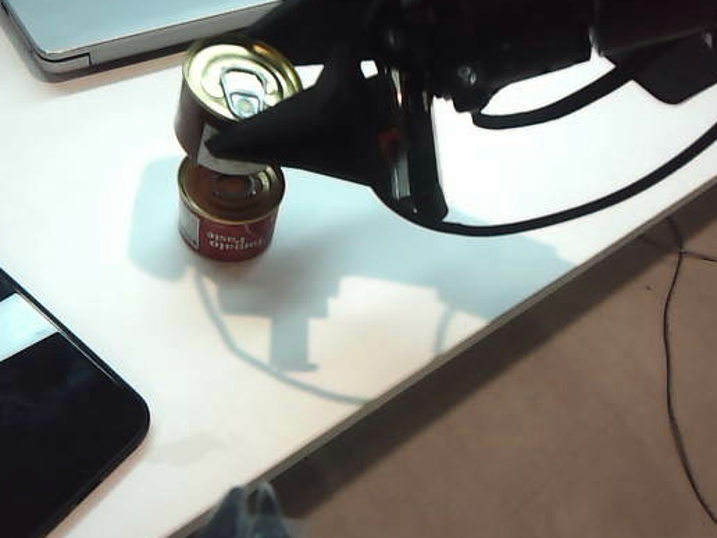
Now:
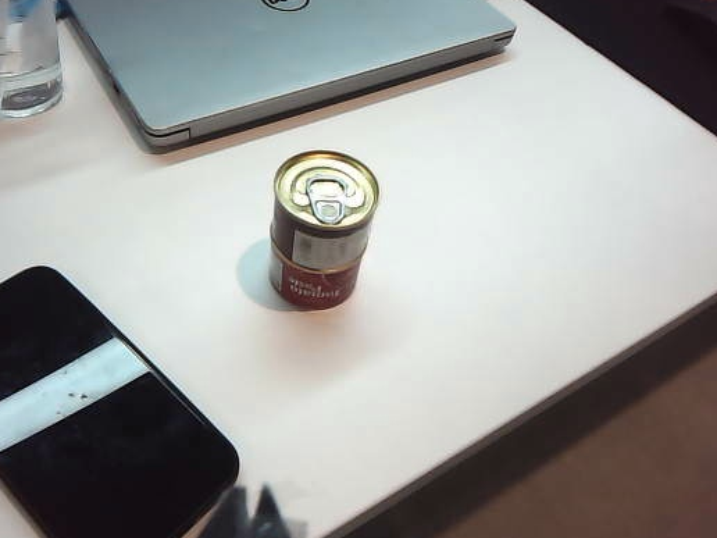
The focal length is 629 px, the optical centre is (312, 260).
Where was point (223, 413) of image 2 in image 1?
[131, 364]
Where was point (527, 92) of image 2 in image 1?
hidden
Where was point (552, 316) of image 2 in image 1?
[473, 257]
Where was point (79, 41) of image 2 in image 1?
out of view
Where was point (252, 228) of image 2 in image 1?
[162, 166]
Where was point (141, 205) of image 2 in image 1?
[35, 139]
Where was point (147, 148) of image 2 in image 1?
[41, 75]
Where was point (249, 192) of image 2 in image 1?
[159, 127]
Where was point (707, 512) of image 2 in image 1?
[607, 442]
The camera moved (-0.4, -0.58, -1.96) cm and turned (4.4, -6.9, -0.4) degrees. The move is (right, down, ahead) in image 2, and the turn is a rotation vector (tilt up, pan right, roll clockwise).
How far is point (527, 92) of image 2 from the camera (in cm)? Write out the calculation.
Same point in image 1: hidden, so can't triangulate
Depth ≈ 50.8 cm
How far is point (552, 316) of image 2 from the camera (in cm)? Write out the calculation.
Same point in image 1: (473, 257)
Lens distortion: small
Without the rotation = (473, 257) rotated by (-4.4, 6.9, 0.4) degrees = (557, 308)
Disparity in y = 308 - 316 = -8 px, too small to triangulate
Depth ≈ 36.9 cm
